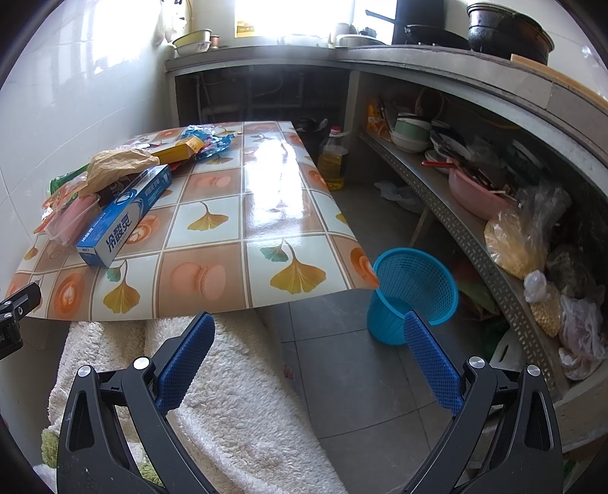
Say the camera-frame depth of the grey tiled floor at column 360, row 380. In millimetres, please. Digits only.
561
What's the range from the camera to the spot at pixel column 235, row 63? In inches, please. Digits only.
34.5
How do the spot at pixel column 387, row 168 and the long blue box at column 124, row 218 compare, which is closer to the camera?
long blue box at column 124, row 218
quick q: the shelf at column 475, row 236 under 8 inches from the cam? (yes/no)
no
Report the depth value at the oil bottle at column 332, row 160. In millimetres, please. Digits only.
1132
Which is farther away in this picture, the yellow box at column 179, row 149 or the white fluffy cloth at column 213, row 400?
yellow box
